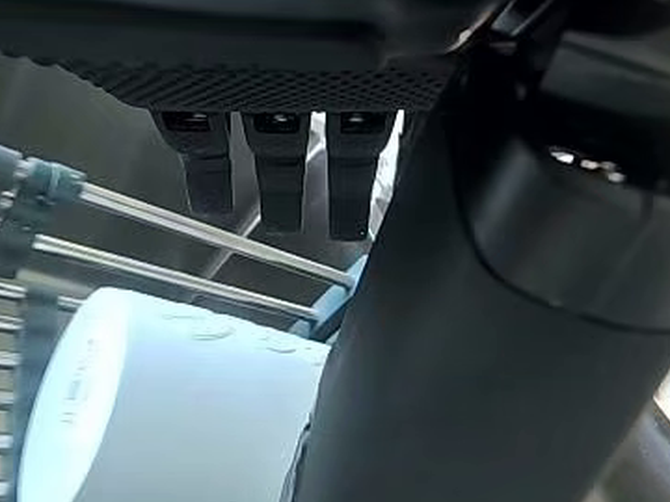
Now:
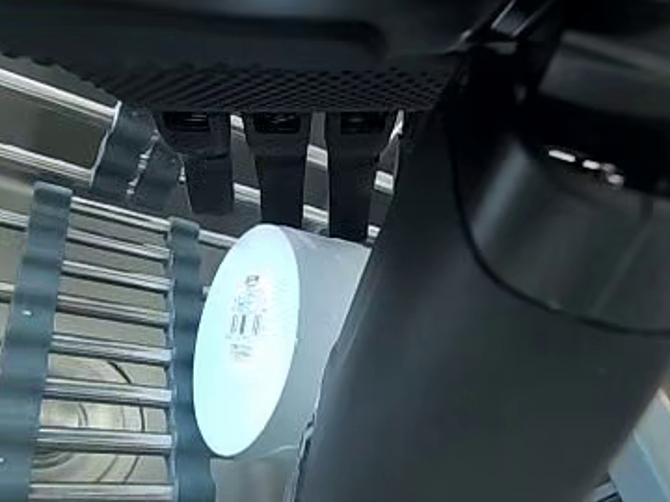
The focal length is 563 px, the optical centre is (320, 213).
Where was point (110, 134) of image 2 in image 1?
out of view
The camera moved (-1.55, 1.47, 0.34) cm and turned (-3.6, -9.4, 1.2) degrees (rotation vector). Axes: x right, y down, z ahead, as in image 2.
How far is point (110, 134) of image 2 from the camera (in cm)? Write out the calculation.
Match in image 1: out of view, so can't triangulate
Depth ≈ 21.9 cm
